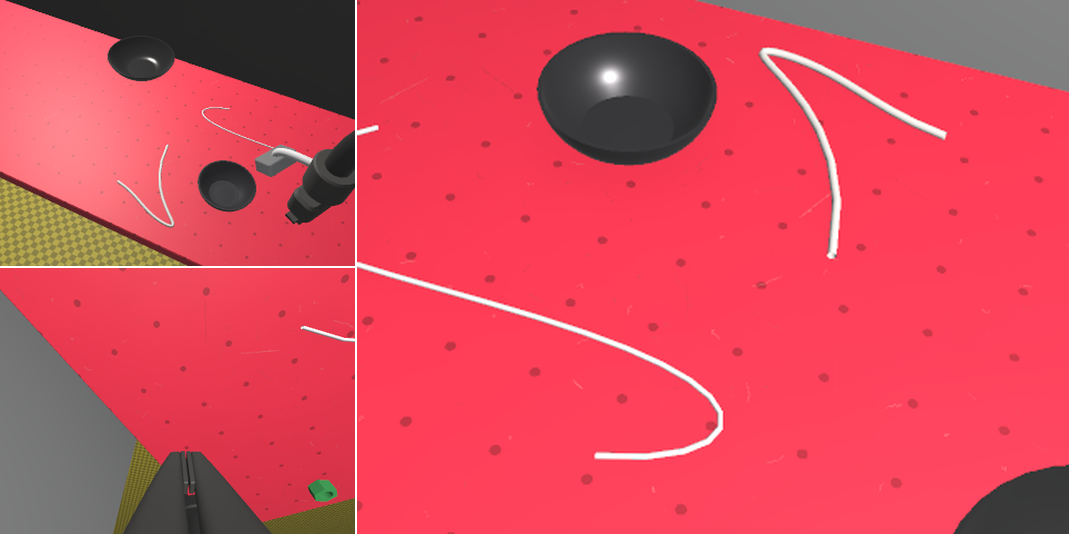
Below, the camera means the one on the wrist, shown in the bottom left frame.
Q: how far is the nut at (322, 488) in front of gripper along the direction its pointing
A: 97 mm.
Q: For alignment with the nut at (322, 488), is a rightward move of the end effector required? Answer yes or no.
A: Yes.
